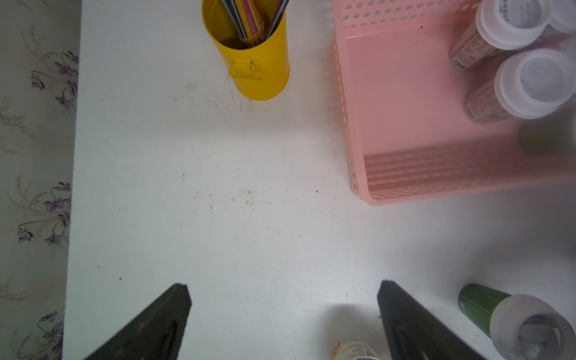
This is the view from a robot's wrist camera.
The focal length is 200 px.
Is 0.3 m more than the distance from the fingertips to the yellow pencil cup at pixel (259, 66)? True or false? true
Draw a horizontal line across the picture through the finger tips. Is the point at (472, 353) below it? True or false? true
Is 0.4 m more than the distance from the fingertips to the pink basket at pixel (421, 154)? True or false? true
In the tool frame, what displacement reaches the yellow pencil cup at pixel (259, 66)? 0.030 m left, 0.089 m up, 0.202 m forward
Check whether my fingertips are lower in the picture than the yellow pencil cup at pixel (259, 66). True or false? true
